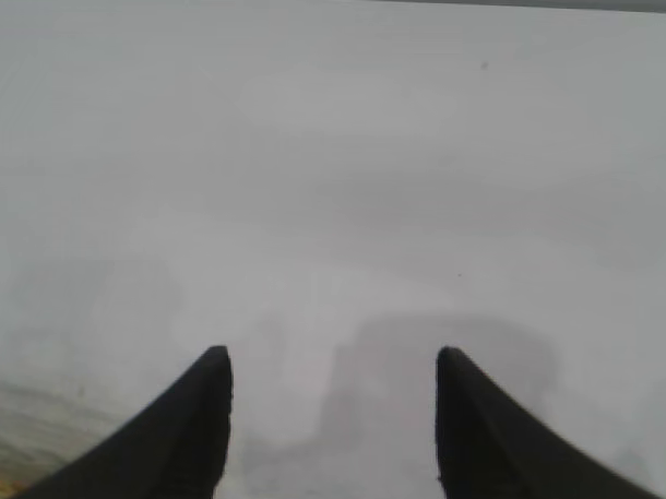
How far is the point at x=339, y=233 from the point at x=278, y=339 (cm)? 6.3 cm
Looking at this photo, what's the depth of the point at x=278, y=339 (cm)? 28.3 cm
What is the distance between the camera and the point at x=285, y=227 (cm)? 30.1 cm
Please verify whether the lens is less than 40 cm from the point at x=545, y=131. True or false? true
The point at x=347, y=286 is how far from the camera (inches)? 11.1 in
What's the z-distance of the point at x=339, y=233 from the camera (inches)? 11.5 in
